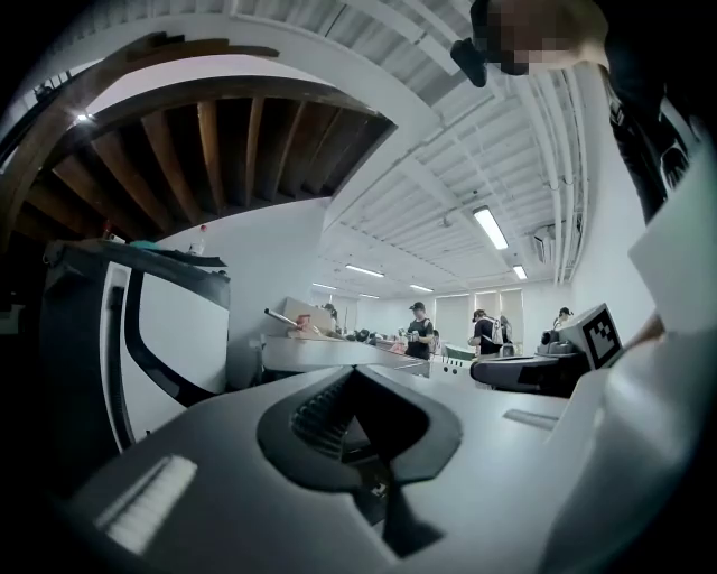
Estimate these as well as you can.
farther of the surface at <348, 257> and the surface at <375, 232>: the surface at <348, 257>
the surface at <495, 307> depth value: 14.8 ft
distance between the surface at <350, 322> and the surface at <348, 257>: 6.8 ft
